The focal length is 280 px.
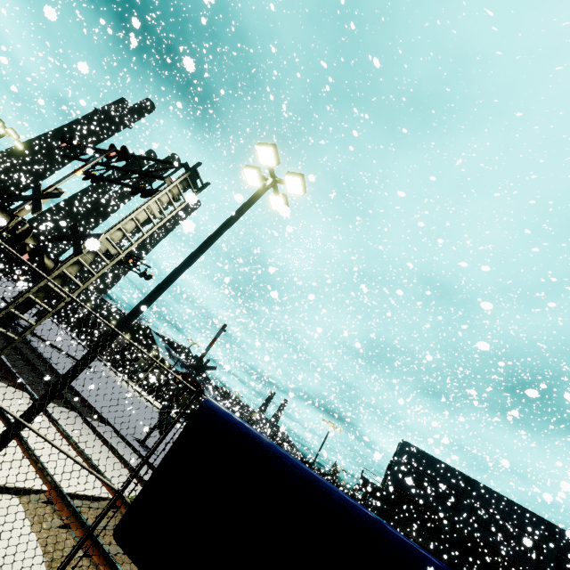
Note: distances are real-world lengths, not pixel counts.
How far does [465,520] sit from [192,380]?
38417 millimetres

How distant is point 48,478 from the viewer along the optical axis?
19.6 feet

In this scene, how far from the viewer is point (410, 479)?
820cm

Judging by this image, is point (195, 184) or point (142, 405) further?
point (142, 405)

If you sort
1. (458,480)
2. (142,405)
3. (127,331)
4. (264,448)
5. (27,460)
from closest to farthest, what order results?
(264,448) < (27,460) < (142,405) < (458,480) < (127,331)

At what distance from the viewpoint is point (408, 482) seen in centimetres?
816

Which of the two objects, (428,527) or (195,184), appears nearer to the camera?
(195,184)

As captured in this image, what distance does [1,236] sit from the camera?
260 ft

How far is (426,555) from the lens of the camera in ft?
9.96

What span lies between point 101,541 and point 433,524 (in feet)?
129

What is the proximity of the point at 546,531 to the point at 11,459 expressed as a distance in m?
49.2

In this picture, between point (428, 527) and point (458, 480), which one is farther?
point (458, 480)

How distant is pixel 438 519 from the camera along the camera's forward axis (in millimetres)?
33875

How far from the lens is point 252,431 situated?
4133 millimetres

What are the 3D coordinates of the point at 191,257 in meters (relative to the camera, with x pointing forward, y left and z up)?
(7.84, 2.56, 0.75)

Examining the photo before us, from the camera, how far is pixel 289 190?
964cm

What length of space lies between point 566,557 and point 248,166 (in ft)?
163

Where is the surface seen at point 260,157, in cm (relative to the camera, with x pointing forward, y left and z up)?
(930, 80, 417)

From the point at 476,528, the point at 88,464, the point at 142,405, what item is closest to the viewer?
the point at 88,464

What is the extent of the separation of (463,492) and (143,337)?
166 ft

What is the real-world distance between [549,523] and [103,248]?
50.4m

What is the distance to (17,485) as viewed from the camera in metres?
5.29

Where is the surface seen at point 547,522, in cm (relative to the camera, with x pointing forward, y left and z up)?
(3198, -2944, -2664)
